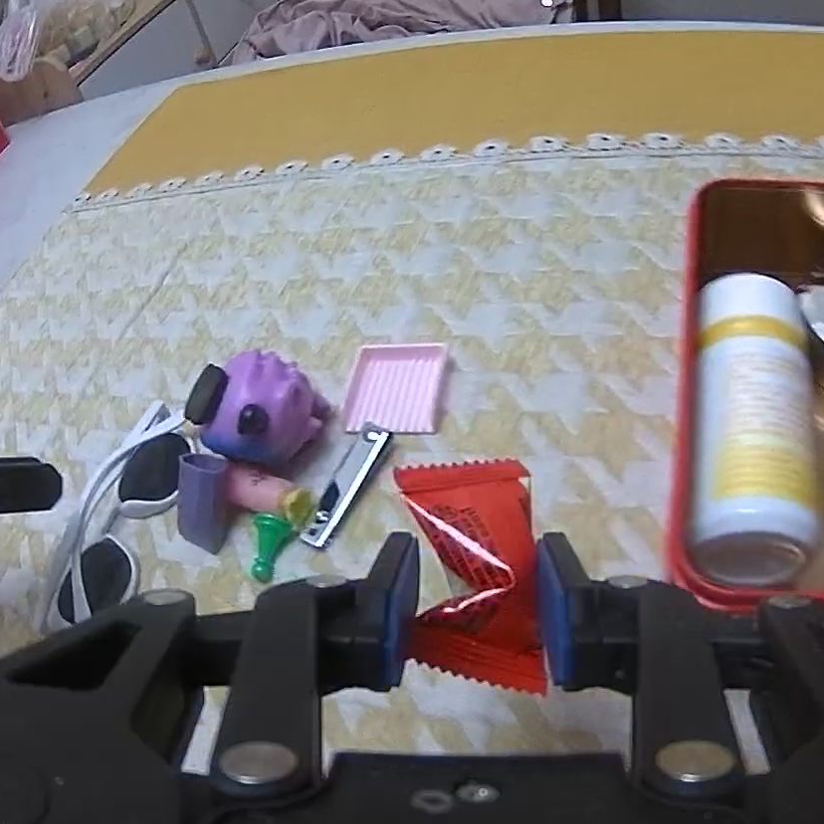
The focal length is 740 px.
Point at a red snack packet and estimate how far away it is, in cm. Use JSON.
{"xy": [471, 513], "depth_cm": 13.9}
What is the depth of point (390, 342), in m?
0.354
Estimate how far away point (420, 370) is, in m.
0.329
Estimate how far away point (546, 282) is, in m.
0.360
